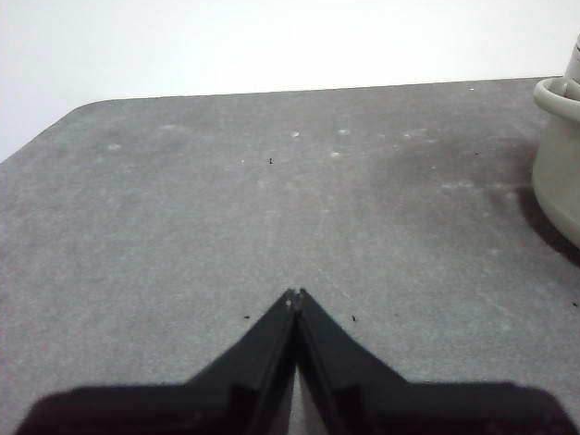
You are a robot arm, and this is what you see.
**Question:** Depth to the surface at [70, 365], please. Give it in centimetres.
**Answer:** It's 26.2 cm away.

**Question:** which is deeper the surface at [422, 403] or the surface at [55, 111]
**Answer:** The surface at [55, 111], by depth.

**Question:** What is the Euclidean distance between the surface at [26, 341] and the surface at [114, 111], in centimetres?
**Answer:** Estimated: 48.5 cm.

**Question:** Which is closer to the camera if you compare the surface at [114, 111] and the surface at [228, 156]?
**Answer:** The nearer one is the surface at [228, 156].

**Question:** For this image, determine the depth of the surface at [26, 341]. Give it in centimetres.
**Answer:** Depth: 28.0 cm.

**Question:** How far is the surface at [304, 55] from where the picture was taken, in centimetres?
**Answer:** Looks like 68.1 cm.

